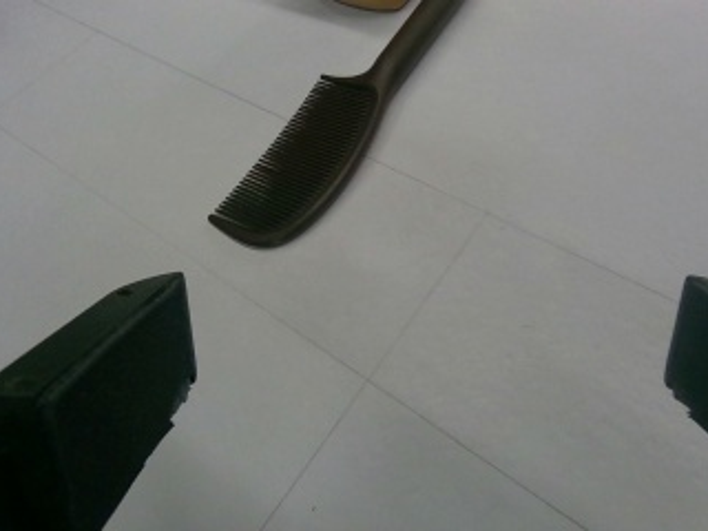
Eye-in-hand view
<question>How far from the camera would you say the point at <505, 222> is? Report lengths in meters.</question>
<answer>About 0.213m.</answer>
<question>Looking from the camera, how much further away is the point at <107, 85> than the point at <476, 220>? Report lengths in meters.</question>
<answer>About 0.096m.</answer>
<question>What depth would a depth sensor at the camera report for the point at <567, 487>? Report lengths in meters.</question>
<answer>About 0.160m.</answer>
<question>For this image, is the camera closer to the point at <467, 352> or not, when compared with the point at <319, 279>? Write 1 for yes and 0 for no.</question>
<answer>1</answer>
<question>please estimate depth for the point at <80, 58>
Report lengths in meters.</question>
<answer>About 0.331m.</answer>
